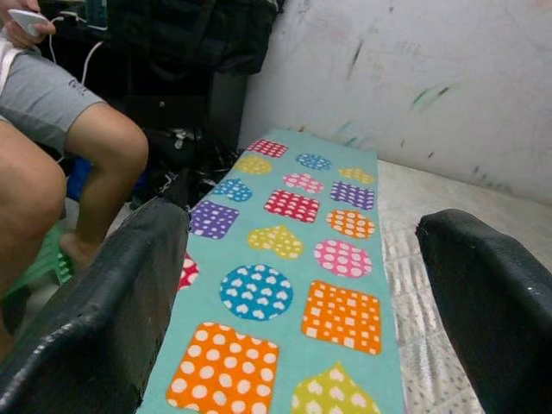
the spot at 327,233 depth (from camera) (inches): 31.0
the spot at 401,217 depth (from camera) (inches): 36.7
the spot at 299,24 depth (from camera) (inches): 48.1
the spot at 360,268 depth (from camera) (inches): 27.4
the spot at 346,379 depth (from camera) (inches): 18.6
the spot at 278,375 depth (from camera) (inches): 18.1
